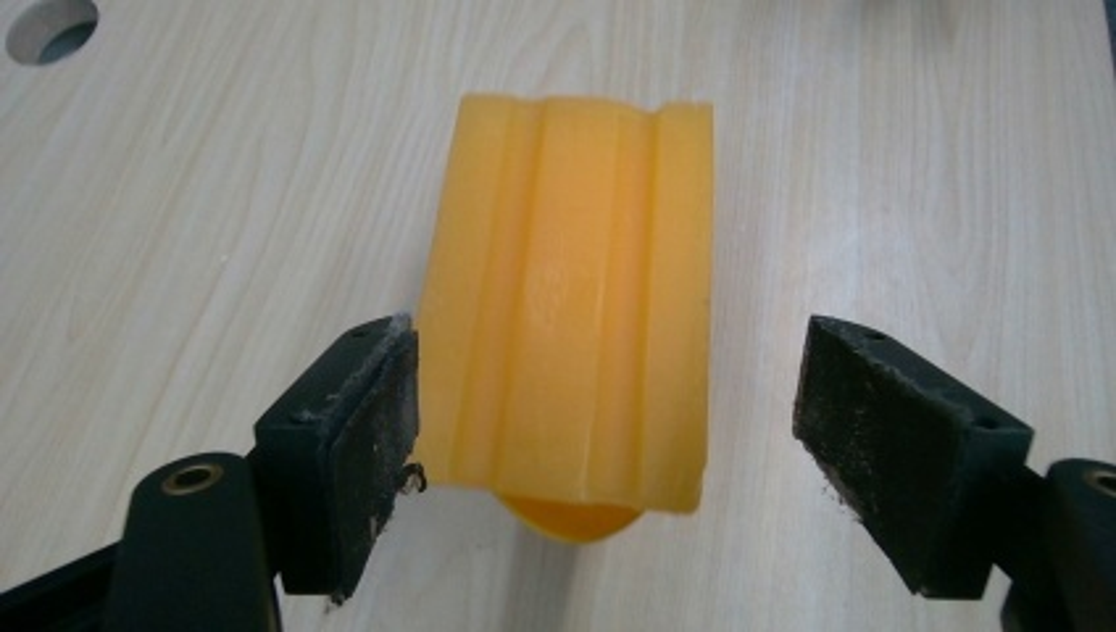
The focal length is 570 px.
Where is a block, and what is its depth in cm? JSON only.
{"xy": [564, 309], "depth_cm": 13.6}
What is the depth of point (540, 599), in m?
0.194
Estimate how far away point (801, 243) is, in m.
0.232
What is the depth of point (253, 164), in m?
0.268
